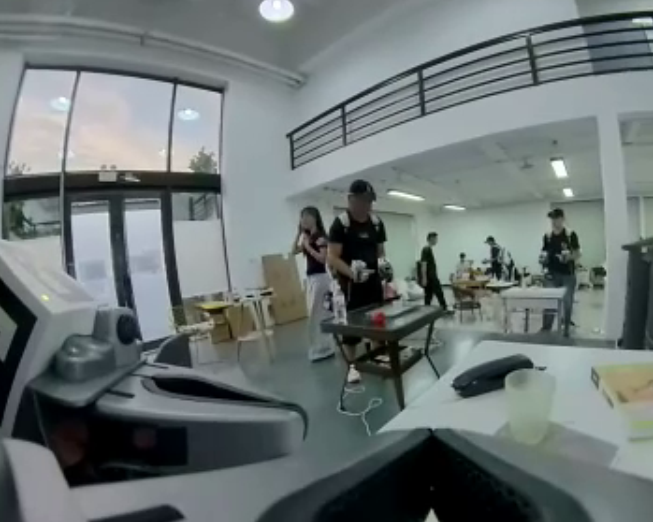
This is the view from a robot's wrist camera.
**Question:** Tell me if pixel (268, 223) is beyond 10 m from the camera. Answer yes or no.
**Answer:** no

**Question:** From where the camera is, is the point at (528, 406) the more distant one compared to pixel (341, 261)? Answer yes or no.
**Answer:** no

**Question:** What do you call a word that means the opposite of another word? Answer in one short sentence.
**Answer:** It is called an antonym.

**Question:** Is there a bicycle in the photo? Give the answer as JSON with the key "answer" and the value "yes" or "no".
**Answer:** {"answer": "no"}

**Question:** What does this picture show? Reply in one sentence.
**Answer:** It shows a bright, high-ceilinged workspace where several people in dark tops stand near tables, with gray and black equipment in the foreground.

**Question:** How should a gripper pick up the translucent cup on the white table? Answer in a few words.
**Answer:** Gently by its sides, keeping it upright.

